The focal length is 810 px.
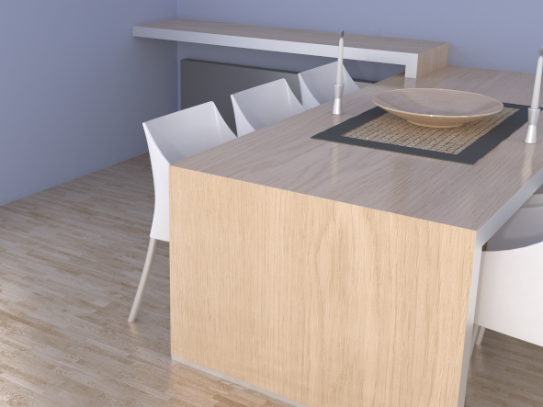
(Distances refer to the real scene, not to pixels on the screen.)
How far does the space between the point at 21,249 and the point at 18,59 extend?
109 cm

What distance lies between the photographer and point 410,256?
7.51 ft

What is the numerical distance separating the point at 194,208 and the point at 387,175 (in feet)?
2.04

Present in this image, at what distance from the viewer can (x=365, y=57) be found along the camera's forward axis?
4.22m

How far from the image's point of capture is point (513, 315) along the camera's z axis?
7.73 ft

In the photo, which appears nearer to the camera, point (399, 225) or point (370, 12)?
point (399, 225)

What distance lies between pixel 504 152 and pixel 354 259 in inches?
32.7

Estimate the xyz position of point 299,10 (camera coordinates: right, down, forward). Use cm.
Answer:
(16, -115, 485)

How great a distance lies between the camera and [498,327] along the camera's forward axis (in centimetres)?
239

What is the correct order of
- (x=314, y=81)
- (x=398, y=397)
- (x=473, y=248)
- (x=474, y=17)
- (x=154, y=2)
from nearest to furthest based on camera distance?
(x=473, y=248), (x=398, y=397), (x=314, y=81), (x=474, y=17), (x=154, y=2)

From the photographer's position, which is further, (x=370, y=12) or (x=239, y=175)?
(x=370, y=12)

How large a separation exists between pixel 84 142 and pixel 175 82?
932 mm

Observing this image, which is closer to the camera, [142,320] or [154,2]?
[142,320]

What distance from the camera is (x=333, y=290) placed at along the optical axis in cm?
245

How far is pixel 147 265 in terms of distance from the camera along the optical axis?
9.93ft

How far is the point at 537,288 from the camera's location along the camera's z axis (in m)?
2.30

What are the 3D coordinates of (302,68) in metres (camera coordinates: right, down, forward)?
(0.19, -0.82, 4.95)

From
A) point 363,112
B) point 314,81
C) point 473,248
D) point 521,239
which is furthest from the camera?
point 314,81

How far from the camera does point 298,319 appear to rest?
100 inches

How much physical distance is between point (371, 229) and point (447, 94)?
4.30 feet

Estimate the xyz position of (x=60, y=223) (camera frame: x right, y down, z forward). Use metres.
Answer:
(-1.07, 0.10, 4.07)

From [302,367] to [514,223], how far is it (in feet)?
2.75

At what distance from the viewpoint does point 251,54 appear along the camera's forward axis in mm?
5101
